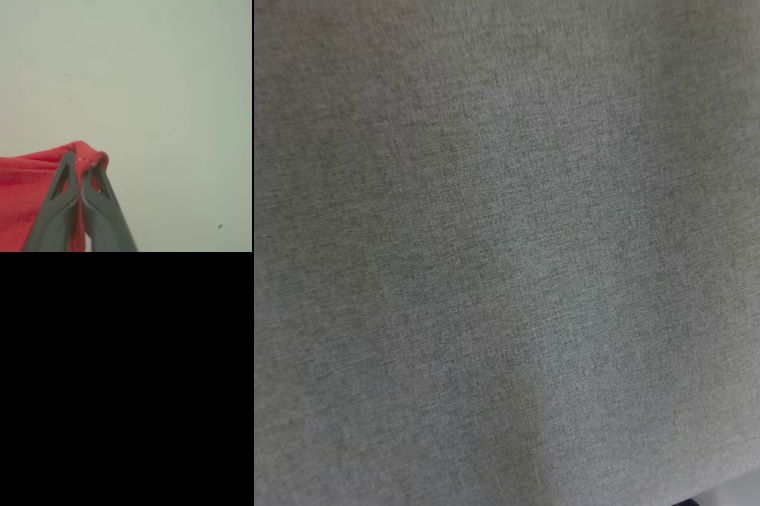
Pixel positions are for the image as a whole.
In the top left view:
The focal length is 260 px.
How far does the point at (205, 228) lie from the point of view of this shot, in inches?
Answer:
That's 12.4 inches.
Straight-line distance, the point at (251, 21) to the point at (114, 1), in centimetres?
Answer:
Estimated: 16.6 centimetres.
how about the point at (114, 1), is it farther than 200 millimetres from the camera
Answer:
yes
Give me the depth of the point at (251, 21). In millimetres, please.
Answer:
Estimated at 343 millimetres.
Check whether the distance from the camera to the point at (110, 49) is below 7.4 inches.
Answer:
no
